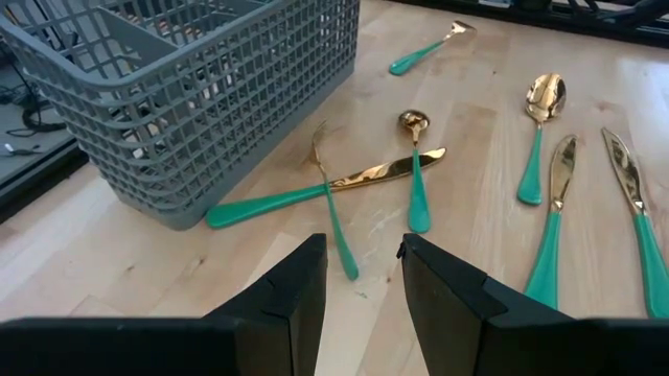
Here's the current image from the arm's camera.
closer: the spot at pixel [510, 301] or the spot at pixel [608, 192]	The spot at pixel [510, 301]
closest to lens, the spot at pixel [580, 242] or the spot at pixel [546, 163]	The spot at pixel [580, 242]
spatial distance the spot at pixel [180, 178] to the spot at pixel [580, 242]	0.31 m
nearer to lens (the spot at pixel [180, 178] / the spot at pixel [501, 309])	The spot at pixel [501, 309]
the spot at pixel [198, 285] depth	0.24 m
